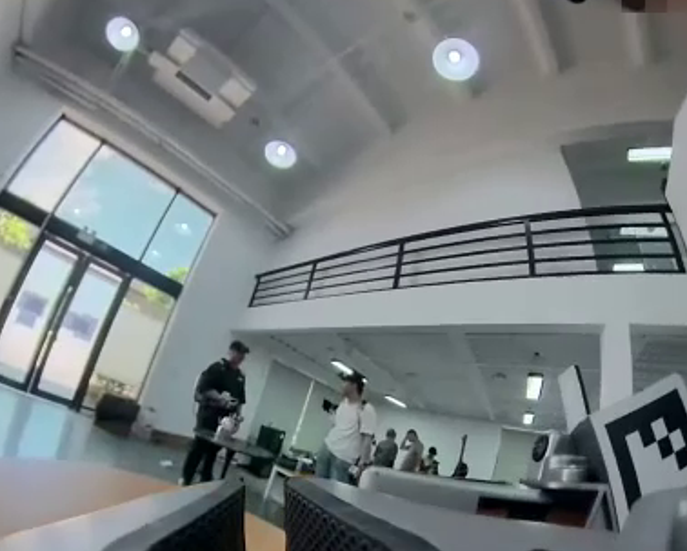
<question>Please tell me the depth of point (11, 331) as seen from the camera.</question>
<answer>185 cm</answer>
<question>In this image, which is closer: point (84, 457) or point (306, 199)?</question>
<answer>point (84, 457)</answer>
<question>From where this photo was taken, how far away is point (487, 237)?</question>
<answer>294 cm</answer>
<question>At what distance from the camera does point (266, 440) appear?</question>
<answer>408 cm</answer>
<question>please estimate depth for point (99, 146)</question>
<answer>321 cm</answer>
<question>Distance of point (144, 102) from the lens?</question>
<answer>353 cm</answer>
